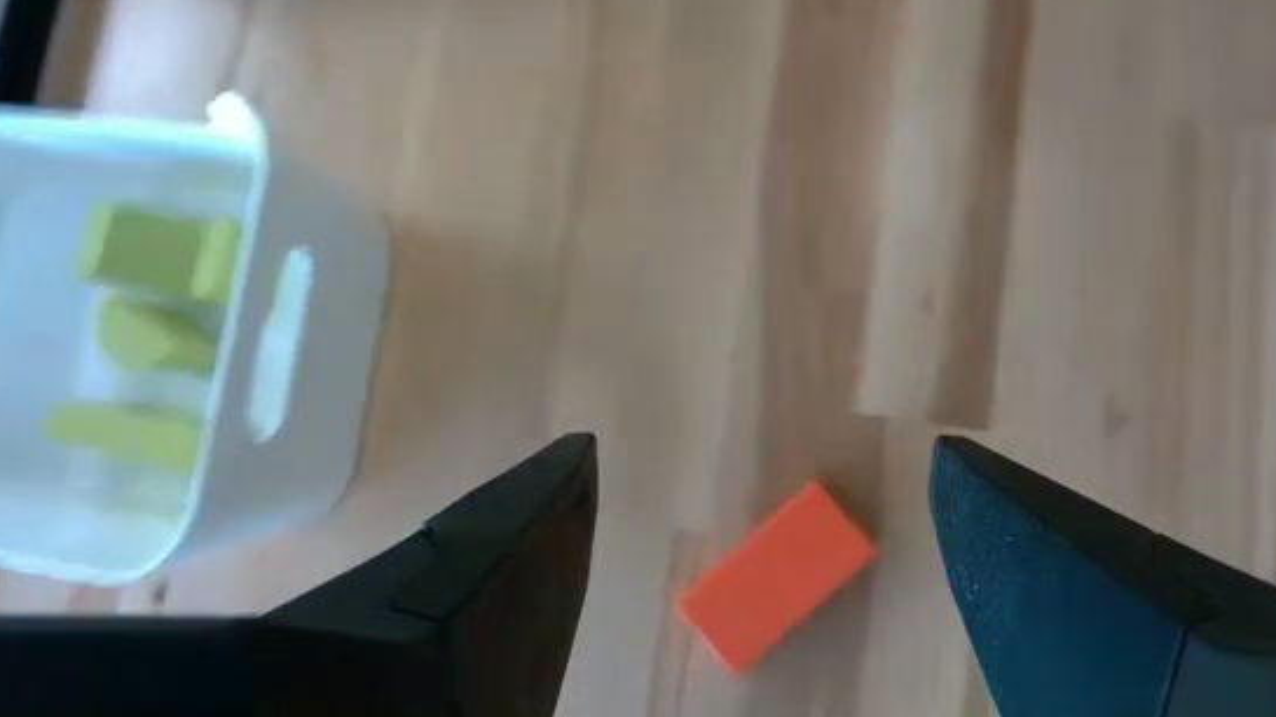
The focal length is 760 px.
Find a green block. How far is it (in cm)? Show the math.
Pixel: (153, 338)
Opposite edges: (151, 369), (163, 309)
Size in the image = √((163 − 151)² + (369 − 309)²) = 61 px
True size ≈ 2.2 cm
Distance = focal length × true size ÷ size in the image = 760 × 2.2 ÷ 61 = 27.4 cm
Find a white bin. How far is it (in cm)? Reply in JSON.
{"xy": [71, 514], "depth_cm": 26.3}
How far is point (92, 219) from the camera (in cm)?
27.4
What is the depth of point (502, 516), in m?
0.077
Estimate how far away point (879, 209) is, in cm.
26.7
